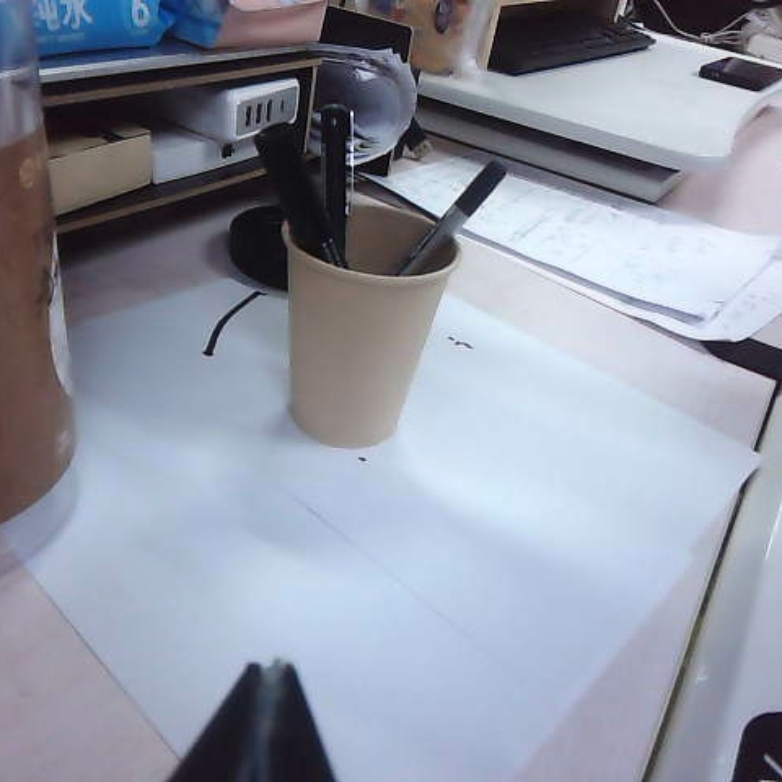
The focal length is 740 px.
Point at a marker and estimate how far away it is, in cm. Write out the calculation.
Position in the image: (276, 142)
Endpoints: (270, 126), (321, 256)
Span in pixels = sqrt((321 - 270)**2 + (256 - 126)**2) = 140 px
Real span ~ 5.3 cm
Depth = focal length * real span / span in pixels = 740 * 5.3 / 140 = 28.0 cm
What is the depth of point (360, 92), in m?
0.519
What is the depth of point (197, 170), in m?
0.486
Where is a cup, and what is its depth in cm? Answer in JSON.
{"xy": [359, 318], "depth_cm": 29.5}
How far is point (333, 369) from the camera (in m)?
0.316
